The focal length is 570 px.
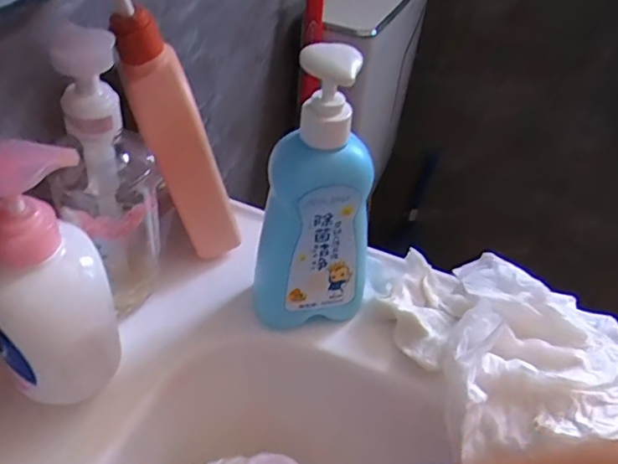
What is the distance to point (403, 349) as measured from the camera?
41.6cm

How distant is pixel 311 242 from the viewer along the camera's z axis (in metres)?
0.38

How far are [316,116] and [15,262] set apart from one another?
0.606 ft

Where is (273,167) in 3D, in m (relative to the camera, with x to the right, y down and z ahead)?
(-0.023, -0.042, 0.365)

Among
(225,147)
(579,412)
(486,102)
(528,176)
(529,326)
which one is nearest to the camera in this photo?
(579,412)

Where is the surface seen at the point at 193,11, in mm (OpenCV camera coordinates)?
(-104, -197, 508)

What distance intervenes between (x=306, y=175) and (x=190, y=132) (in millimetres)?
95

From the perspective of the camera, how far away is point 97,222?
360 millimetres

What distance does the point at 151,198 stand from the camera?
39.1 centimetres

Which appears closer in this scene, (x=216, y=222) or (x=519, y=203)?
(x=216, y=222)

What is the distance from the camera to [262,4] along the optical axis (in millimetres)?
656

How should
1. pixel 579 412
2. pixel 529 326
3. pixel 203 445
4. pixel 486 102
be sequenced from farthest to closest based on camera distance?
pixel 486 102
pixel 203 445
pixel 529 326
pixel 579 412

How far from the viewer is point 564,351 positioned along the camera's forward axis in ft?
1.33

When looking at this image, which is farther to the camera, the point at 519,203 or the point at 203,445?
the point at 519,203

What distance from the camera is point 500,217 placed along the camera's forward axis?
1411mm

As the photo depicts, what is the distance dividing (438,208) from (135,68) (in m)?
1.16

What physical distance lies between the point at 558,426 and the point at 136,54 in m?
0.36

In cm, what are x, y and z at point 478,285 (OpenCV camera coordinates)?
(13.4, 4.2, 45.1)

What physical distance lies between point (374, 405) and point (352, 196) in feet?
0.55

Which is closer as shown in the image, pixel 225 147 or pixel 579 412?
pixel 579 412

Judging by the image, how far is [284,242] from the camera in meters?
0.39

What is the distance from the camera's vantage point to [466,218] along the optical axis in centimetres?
142.4

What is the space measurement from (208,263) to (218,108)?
19.6cm
